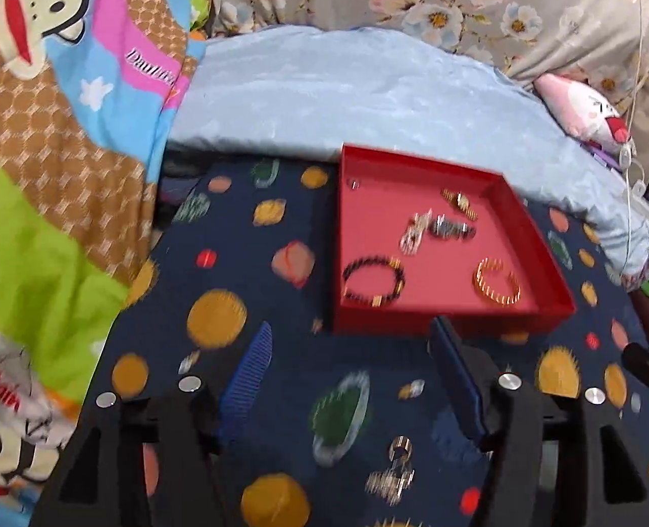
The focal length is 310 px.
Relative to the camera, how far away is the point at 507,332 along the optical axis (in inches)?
10.23

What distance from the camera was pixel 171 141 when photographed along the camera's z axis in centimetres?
37.5

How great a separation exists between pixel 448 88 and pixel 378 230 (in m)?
0.617

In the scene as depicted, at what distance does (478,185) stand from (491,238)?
90mm

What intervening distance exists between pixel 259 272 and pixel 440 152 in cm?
32.2

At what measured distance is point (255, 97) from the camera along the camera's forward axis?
0.459 metres

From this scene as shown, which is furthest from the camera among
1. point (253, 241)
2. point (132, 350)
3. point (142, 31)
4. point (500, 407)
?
point (142, 31)

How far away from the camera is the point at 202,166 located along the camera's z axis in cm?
41.3

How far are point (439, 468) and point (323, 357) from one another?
0.432 feet

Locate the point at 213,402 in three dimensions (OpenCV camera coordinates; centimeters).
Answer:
(-3.0, 3.8, 7.5)

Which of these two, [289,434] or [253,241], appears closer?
[289,434]

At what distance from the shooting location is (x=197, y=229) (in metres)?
0.319

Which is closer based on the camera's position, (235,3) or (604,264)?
(604,264)

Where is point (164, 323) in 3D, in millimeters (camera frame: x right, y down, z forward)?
(-140, 54, 243)

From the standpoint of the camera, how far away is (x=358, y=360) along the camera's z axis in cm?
24.5

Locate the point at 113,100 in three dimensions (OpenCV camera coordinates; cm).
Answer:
(-31.1, -22.4, 32.6)

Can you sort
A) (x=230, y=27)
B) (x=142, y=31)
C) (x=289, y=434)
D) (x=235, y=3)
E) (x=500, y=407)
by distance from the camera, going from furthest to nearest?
(x=230, y=27), (x=235, y=3), (x=142, y=31), (x=289, y=434), (x=500, y=407)

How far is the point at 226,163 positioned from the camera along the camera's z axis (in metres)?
0.404

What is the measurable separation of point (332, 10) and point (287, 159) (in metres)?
0.831

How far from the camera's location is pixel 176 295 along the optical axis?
0.263 meters

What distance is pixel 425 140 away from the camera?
1.453 feet

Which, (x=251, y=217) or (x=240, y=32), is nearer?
(x=251, y=217)

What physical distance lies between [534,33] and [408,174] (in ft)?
3.290
